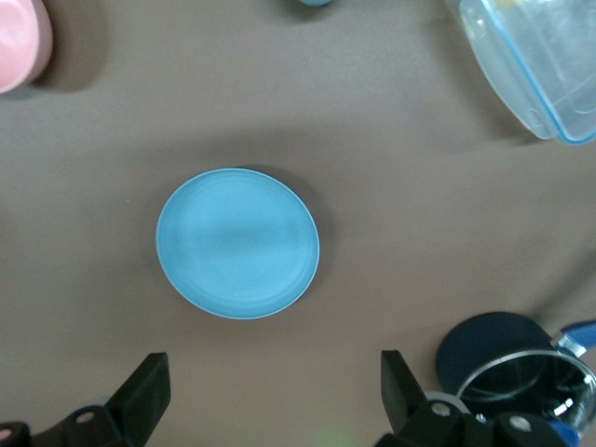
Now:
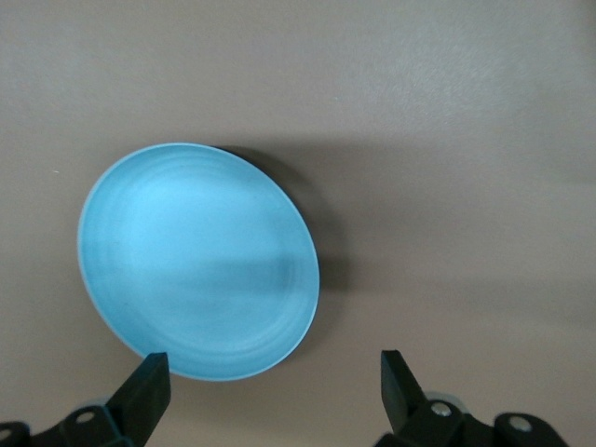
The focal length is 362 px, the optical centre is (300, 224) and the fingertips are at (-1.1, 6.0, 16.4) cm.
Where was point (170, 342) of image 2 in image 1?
[223, 299]
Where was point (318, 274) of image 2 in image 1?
[317, 233]
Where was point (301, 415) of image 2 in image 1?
[318, 331]
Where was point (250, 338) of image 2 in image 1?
[278, 285]
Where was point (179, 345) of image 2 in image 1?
[230, 300]
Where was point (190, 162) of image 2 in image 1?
[222, 179]
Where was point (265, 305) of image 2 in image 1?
[285, 261]
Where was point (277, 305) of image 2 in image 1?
[292, 260]
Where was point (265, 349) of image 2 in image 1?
[289, 291]
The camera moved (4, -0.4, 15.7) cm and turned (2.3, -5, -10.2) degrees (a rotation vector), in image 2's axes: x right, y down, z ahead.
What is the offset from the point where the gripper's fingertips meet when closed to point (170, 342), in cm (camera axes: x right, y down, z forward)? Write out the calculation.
Same point in image 1: (223, 299)
Lens distortion: small
Without the rotation = (223, 299) rotated by (-2.3, 5, 10.2) degrees = (242, 301)
Parallax in x = 242 - 170 = 72 px
Pixels from centre = 242 - 300 = -58 px
Depth = (focal length · move right - pixels from centre · move ahead) / parallax = (362 · 4 - (-58) · 15.7) / 72 = (1448 - (-910.6)) / 72 = 2358.6 / 72 = 32.8 cm
Right of the camera = (x - centre x) · depth / focal length = (170 - 300) · 32.8 / 362 = -11.8 cm
Down from the camera = (y - centre y) · depth / focal length = (342 - 224) · 32.8 / 362 = 10.7 cm
From the fingertips = (right, down, depth) - fingertips = (-11.8, 10.7, 32.8) - (-1.1, 6.0, 16.4) = (-10.7, 4.7, 16.4) cm
Between the fingers? no
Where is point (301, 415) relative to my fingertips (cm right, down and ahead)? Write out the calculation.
Same point in image 1: (318, 331)
Lens distortion: small
Without the rotation = (318, 331) rotated by (-2.3, 5, 10.2) degrees = (329, 352)
Parallax in y = 352 - 415 = -63 px
Pixels from centre = 352 - 224 = 128 px
Depth = (focal length · move down - pixels from centre · move ahead) / parallax = (362 · (-0.4) - 128 · 15.7) / (-63) = (-144.8 - 2009.6) / (-63) = -2154.4 / (-63) = 34.2 cm
Right of the camera ≈ 0.1 cm
Down from the camera ≈ 18.2 cm
From the fingertips = (right, down, depth) - fingertips = (0.1, 18.2, 34.2) - (-1.1, 6.0, 16.4) = (1.2, 12.2, 17.8) cm
Between the fingers? no
